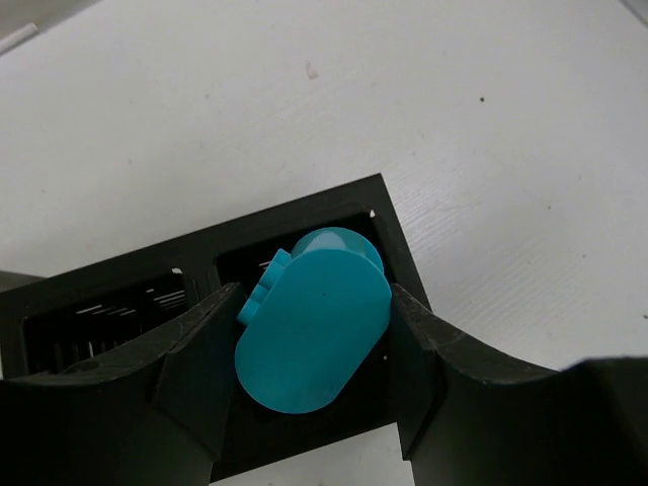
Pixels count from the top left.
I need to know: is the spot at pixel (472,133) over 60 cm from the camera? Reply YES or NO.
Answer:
NO.
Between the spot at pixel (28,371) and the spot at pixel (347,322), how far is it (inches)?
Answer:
5.8
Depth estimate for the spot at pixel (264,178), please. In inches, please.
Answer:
12.9
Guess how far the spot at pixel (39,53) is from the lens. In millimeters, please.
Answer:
361
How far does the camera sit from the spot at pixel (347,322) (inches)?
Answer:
5.1
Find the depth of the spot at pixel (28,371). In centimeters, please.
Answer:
17.3
